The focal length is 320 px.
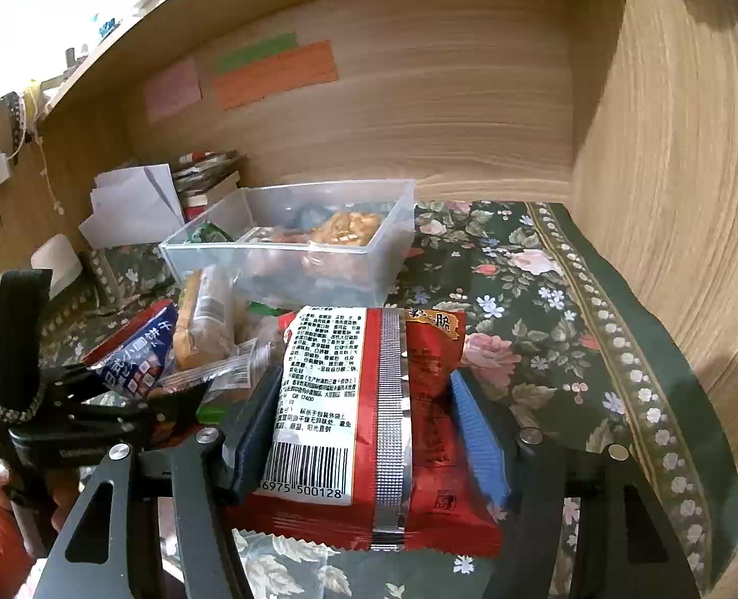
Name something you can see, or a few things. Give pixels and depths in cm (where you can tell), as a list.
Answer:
- clear plastic tub (294, 259)
- red snack packet (371, 418): 9.0 cm

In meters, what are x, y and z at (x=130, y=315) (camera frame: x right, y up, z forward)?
(-0.310, -0.022, 0.326)

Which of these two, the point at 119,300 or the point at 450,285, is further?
the point at 119,300

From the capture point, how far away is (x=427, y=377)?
110 millimetres

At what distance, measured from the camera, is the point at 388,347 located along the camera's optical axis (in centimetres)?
11.3

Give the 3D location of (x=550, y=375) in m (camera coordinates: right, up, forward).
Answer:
(0.120, -0.050, 0.181)

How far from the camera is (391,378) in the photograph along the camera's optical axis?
0.10m

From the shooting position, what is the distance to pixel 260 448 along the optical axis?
77 mm

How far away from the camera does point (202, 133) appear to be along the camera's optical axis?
1.422 feet

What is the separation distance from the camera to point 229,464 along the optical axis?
0.211 feet

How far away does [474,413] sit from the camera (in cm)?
8.7

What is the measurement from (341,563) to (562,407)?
0.15m

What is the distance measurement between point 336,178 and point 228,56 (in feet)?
0.89

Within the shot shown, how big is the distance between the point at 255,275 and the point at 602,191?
1.219 ft

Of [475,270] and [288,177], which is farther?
[288,177]

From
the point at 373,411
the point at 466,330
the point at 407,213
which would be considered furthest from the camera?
the point at 407,213

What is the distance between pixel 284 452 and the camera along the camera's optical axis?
8.1cm

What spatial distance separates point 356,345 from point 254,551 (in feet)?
0.41
